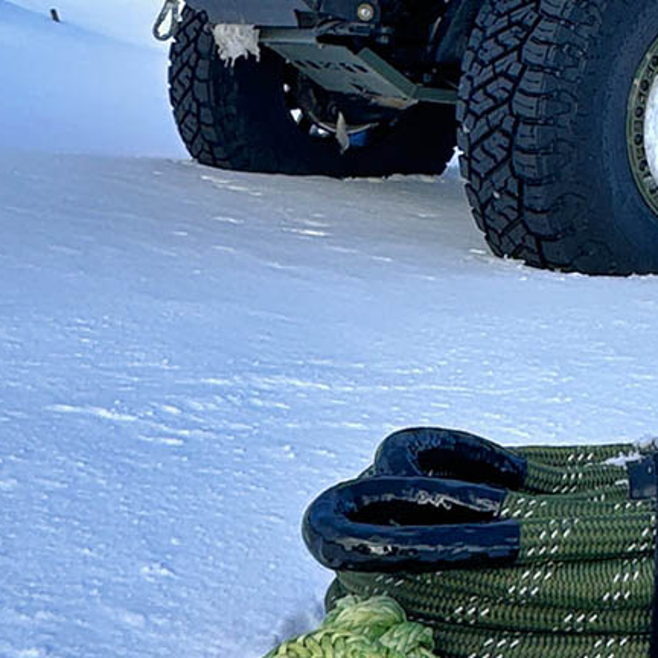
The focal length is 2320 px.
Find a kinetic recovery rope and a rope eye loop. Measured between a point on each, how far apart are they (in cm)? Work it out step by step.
Kinetic recovery rope: pixel (655, 562), depth ~ 184.5 cm
Rope eye loop: pixel (410, 524), depth ~ 191.8 cm
Difference in the image plane ~ 20.3 cm
Depth difference = 191.8 - 184.5 = 7.3 cm
Distance = sqrt(difference in the image plane**2 + depth difference**2) = sqrt(20.3**2 + 7.3**2) = 21.6 cm
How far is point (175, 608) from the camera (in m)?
2.035
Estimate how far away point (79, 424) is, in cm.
254.6
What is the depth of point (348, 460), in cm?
248.9
